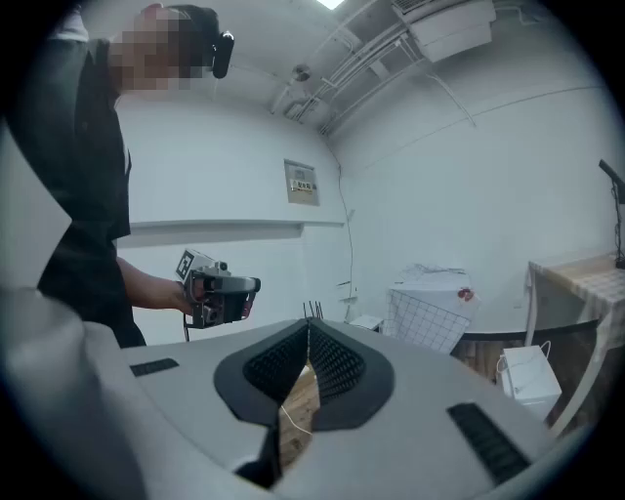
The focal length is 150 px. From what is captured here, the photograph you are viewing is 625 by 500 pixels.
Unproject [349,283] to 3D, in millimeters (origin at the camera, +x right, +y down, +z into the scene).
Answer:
(480, 475, 1904)

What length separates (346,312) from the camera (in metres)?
1.836

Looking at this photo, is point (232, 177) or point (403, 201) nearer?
point (232, 177)

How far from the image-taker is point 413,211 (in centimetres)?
136.6

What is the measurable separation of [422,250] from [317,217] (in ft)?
3.948

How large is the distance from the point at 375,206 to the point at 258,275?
1.551 m

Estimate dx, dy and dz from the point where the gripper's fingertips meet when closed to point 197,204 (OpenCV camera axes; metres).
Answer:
(-0.912, -0.400, 0.874)

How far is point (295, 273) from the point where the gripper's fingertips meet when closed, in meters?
1.514

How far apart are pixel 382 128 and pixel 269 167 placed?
1497mm

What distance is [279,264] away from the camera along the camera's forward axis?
59.16 inches

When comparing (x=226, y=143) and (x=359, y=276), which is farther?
(x=359, y=276)

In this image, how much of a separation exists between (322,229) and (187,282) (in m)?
1.598

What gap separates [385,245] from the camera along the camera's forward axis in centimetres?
165.0

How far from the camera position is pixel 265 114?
1.448 metres

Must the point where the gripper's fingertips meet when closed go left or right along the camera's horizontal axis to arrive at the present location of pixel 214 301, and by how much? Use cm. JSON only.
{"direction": "left", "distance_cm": 18.8}

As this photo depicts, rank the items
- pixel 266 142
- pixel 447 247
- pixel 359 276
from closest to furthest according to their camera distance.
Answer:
1. pixel 447 247
2. pixel 266 142
3. pixel 359 276

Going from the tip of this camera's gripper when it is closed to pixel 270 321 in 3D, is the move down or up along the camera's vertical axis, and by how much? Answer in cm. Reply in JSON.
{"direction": "down", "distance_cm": 68.3}

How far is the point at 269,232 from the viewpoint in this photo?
4.841 ft

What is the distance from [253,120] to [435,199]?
7.117 feet

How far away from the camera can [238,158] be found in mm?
1225

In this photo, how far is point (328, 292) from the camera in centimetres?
172.3

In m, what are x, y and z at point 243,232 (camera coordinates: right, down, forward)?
(-0.659, -0.144, 1.327)

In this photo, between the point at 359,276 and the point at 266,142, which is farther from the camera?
the point at 359,276

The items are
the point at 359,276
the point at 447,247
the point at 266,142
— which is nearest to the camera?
the point at 447,247

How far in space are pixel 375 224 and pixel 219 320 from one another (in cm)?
181.1

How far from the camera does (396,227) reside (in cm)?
152.2

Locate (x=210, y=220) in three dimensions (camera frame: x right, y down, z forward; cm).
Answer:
(-83.7, -22.7, 105.7)
